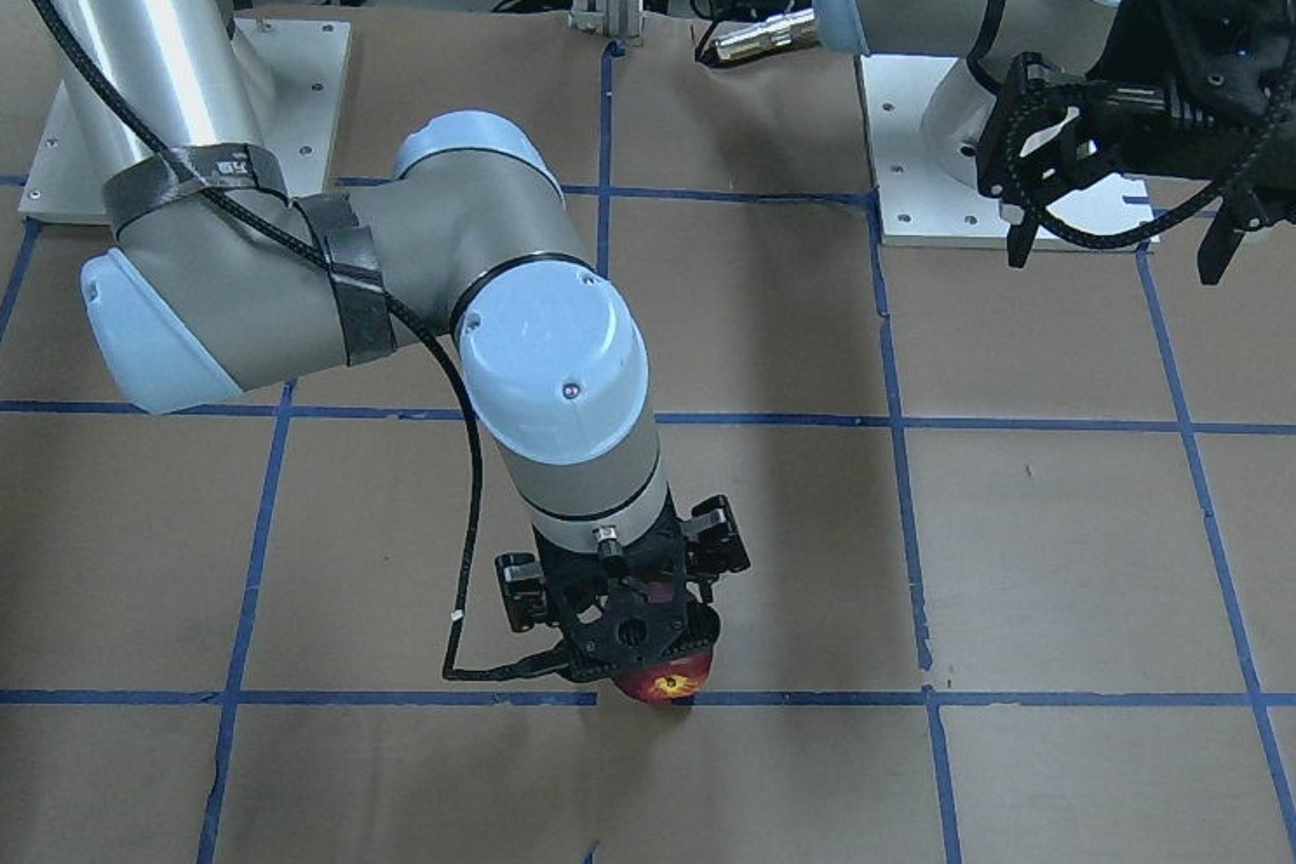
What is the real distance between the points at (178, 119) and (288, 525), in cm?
42.6
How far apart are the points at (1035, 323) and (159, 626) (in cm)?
74.0
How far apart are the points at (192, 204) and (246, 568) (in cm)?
41.8
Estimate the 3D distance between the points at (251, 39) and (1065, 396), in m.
0.817
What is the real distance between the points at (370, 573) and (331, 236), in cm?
39.8
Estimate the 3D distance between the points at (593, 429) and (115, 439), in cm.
58.5
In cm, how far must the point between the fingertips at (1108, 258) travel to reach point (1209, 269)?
4.6
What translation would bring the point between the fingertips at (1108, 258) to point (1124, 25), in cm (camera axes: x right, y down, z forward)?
-3.3, -6.7, -11.3
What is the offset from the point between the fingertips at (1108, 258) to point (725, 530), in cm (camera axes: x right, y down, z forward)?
-18.2, 13.3, 11.4
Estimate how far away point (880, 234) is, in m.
1.081
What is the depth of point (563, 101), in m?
1.145
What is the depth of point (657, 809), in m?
0.818
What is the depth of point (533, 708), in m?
0.845
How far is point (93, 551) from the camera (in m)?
0.896
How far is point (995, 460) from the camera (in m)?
0.968
